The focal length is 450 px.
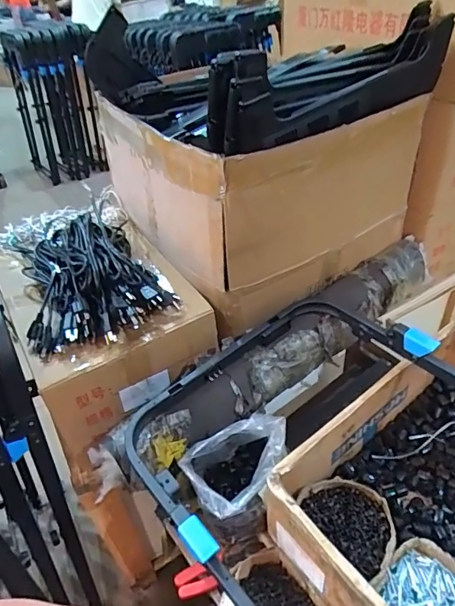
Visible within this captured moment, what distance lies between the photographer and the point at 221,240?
79.9 centimetres

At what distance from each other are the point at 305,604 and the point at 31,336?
639 mm

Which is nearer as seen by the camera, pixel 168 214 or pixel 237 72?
pixel 237 72

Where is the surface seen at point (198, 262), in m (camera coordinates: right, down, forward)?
(-0.057, -0.080, 0.885)

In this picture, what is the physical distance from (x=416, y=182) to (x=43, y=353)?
888 mm

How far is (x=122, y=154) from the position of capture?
101.1 cm

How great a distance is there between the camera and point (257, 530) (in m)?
0.790

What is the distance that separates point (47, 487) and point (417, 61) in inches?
42.38

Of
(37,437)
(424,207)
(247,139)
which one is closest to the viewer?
(247,139)

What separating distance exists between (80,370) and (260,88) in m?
0.546

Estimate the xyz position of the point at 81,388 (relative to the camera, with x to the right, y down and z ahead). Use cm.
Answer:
(-25.8, 15.0, 79.0)

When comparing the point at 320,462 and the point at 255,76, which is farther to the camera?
the point at 320,462

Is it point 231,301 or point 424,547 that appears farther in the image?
point 231,301

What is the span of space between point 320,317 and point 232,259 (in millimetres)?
233

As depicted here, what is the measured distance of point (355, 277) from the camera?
1013 millimetres

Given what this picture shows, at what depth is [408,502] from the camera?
2.591 ft

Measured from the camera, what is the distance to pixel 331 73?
0.793 metres

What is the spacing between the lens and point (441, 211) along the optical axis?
108.6 centimetres

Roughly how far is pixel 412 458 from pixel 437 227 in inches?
22.60

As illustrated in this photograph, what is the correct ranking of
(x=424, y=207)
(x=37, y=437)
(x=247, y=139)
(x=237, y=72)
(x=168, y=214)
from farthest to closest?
1. (x=424, y=207)
2. (x=168, y=214)
3. (x=37, y=437)
4. (x=247, y=139)
5. (x=237, y=72)

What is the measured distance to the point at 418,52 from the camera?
819 millimetres

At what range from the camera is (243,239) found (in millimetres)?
807

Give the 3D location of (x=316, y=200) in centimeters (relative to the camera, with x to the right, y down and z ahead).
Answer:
(16.5, -19.1, 82.8)
